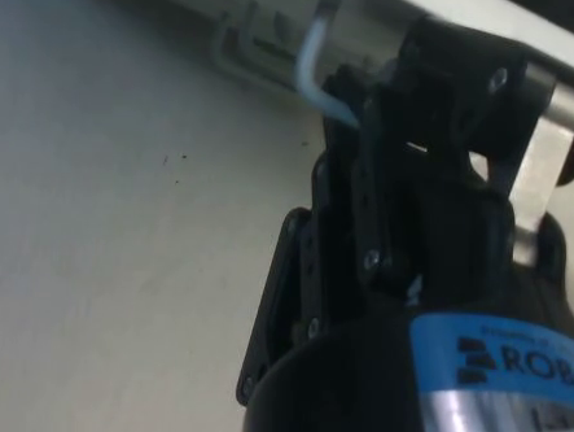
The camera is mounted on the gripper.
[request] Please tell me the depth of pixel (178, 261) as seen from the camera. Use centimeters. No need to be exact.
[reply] 53 centimeters.
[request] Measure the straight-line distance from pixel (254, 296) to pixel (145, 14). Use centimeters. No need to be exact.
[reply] 20 centimeters.
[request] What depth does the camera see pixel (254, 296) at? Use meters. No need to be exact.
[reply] 0.54 meters.
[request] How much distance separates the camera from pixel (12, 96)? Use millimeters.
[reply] 488 millimeters.
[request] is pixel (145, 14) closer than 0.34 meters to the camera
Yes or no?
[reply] No.
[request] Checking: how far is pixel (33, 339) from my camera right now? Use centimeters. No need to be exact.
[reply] 51 centimeters.
